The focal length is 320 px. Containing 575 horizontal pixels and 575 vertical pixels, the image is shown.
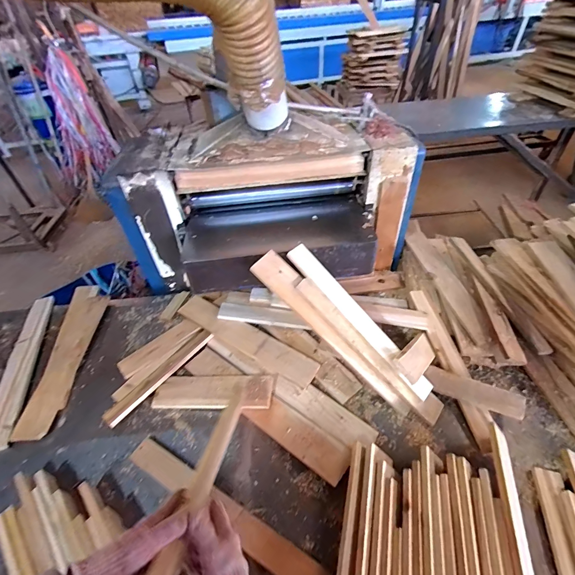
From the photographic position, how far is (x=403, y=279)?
1087 millimetres

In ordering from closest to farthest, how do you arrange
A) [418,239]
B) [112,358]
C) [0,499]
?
[0,499]
[112,358]
[418,239]

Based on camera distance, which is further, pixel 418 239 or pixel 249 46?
pixel 418 239

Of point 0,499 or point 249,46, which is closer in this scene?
point 249,46

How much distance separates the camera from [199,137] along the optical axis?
3.030 feet

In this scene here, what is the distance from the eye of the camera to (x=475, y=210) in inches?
82.75

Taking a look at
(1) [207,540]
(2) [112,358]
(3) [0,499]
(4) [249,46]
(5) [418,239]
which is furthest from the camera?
(5) [418,239]

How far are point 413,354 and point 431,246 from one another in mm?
503

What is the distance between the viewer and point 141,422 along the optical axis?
801 mm

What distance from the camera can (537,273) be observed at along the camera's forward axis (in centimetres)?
88.6

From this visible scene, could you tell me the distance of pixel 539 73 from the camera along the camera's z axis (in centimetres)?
141.3

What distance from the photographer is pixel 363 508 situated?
598 mm

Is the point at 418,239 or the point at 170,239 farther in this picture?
the point at 418,239

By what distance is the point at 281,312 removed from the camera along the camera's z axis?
3.180ft

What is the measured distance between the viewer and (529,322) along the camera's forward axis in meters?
0.861

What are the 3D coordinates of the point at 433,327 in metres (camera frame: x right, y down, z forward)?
(0.412, 0.114, 0.899)

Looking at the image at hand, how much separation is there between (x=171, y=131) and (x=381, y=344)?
34.27 inches

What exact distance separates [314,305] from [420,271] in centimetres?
45.4

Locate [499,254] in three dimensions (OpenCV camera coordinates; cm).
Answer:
(64.6, -10.1, 96.8)

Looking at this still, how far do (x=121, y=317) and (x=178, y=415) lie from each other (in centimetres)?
42.6

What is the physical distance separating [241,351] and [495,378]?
67.9 cm

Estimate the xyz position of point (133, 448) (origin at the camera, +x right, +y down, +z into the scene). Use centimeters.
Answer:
(-36.4, 38.2, 75.3)

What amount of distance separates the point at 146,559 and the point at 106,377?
24.19 inches
